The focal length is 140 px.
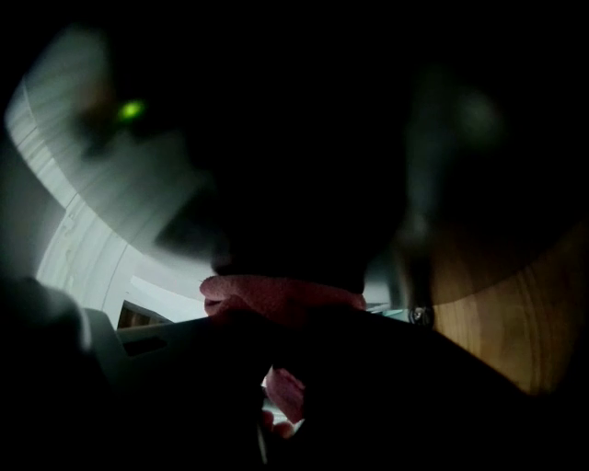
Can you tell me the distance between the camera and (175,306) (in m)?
0.868
